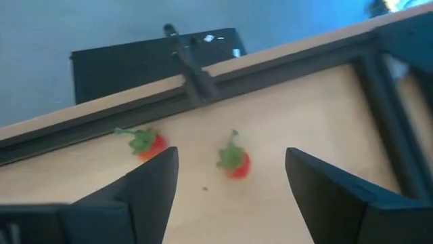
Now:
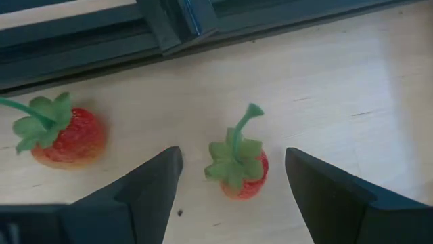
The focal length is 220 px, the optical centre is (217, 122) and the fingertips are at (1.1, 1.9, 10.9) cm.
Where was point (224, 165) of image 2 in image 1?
[225, 159]
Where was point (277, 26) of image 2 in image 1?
[253, 89]
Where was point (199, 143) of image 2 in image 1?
[213, 149]
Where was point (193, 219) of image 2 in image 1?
[213, 193]
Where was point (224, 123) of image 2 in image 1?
[226, 139]
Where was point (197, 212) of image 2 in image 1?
[215, 189]
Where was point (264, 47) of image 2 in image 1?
[247, 99]
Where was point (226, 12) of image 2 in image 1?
[228, 84]
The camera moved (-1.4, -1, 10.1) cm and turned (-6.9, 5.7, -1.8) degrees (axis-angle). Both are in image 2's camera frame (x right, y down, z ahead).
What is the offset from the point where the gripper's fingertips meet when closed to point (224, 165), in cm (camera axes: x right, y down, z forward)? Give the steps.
Match in image 1: (225, 159)
Lens distortion: small
With the camera's turn undone = (225, 159) rotated by (6.9, -5.7, 1.8) degrees = (202, 132)
Disparity in y = 132 − 165 = -33 px
Pixels from centre = 132 − 122 = 10 px
Depth = (focal length × move down − pixels from centre × move ahead) ÷ disparity = (220 × (-1) − 10 × 10.1) ÷ (-33) = (-220 − 101) ÷ (-33) = -321 ÷ (-33) = 9.7 cm
Right of the camera = (x − centre x) × depth ÷ focal length = (224 − 217) × 9.7 ÷ 220 = 0.3 cm
Down from the camera = (y − centre y) × depth ÷ focal length = (165 − 122) × 9.7 ÷ 220 = 1.9 cm
From the fingertips = (right, down, depth) − fingertips = (0.3, 1.9, 9.7) − (1.1, 1.9, 10.9) = (-0.8, 0.0, -1.2) cm
Between the fingers? yes
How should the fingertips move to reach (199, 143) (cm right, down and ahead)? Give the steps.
Match in image 1: (213, 149)
Lens distortion: small
With the camera's turn undone = (213, 149) rotated by (6.9, -5.7, 1.8) degrees = (191, 122)
Disparity in y = 122 − 143 = -21 px
Pixels from centre = 122 − 122 = 0 px
Depth = (focal length × move down − pixels from centre × move ahead) ÷ disparity = (220 × (-1) − 0 × 10.1) ÷ (-21) = (-220 − 0) ÷ (-21) = -220 ÷ (-21) = 10.5 cm
Right of the camera = (x − centre x) × depth ÷ focal length = (199 − 217) × 10.5 ÷ 220 = -0.9 cm
Down from the camera = (y − centre y) × depth ÷ focal length = (143 − 122) × 10.5 ÷ 220 = 1.0 cm
From the fingertips = (right, down, depth) − fingertips = (-0.9, 1.0, 10.5) − (1.1, 1.9, 10.9) = (-2.0, -0.9, -0.4) cm
Between the fingers? yes
